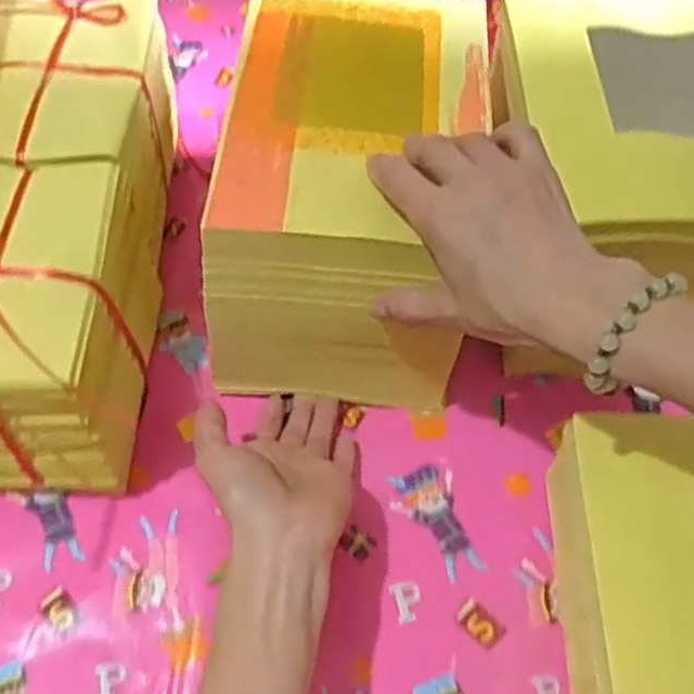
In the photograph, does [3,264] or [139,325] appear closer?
[3,264]

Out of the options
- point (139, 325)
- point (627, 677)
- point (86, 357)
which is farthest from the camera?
point (139, 325)

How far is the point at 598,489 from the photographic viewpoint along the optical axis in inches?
15.38

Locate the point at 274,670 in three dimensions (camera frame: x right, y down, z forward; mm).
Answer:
(-34, 150, 353)

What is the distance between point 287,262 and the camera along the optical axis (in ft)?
1.387

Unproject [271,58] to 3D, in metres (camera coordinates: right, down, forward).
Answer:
(-0.048, -0.182, 0.485)

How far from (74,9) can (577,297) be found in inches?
17.12

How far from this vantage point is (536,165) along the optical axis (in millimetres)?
378

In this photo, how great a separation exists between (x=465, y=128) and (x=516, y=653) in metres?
0.311

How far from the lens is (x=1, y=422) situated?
0.417m

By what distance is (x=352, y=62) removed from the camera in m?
0.490

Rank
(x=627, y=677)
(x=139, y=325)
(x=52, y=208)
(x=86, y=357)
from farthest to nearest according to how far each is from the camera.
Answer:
(x=139, y=325) → (x=52, y=208) → (x=86, y=357) → (x=627, y=677)

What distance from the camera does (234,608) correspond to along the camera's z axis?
36.7 centimetres

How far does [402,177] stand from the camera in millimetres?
389

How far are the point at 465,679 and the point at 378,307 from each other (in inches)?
8.63

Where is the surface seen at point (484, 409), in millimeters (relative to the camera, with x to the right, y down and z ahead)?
(94, 43, 530)

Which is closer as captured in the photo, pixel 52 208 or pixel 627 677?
pixel 627 677

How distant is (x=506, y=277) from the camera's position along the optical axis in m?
0.346

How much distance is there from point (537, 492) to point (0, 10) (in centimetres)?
50.8

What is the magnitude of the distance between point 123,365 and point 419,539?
0.216m

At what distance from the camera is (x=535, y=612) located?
0.459m

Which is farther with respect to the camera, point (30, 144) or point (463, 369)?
point (463, 369)

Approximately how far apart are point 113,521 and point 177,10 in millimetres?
521
